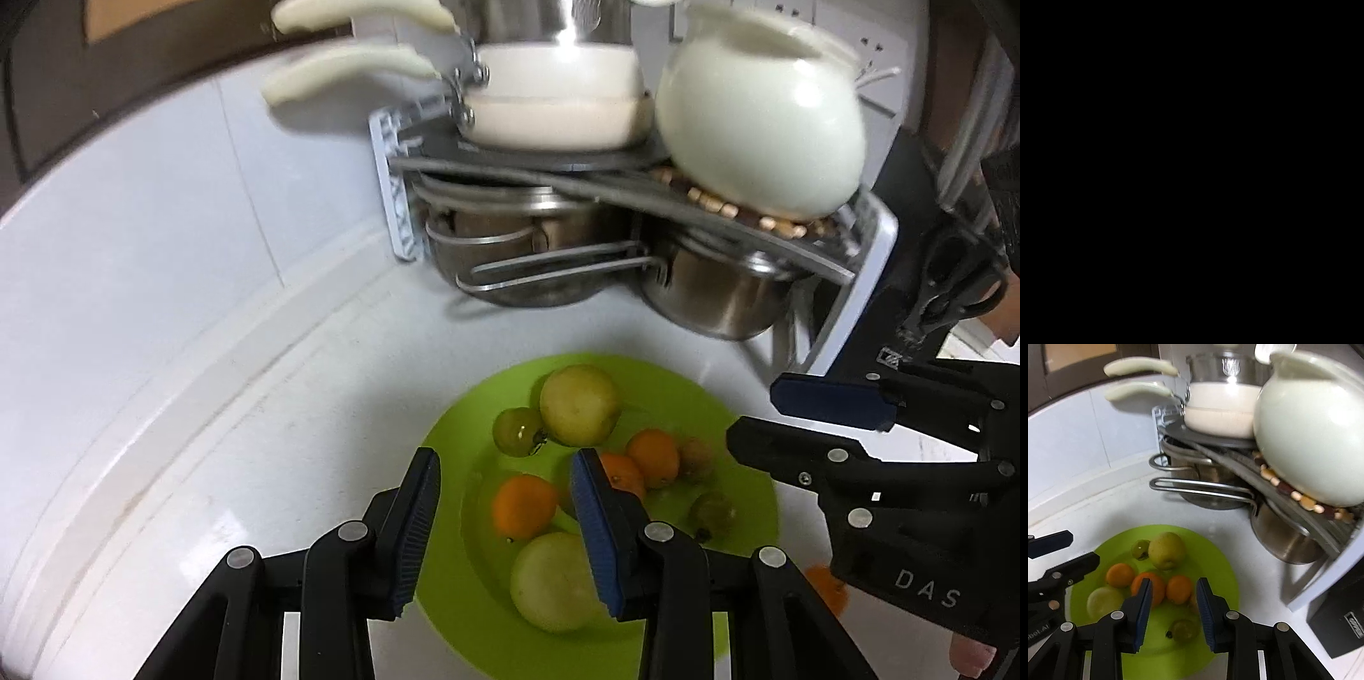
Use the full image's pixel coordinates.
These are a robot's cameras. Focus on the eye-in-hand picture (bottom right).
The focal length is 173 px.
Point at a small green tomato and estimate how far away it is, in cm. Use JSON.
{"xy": [1140, 548], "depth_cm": 23.4}
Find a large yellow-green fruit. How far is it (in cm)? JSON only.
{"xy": [1167, 550], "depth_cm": 20.7}
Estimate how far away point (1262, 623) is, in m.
0.177
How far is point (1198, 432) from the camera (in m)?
0.239
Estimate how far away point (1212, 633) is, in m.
0.071
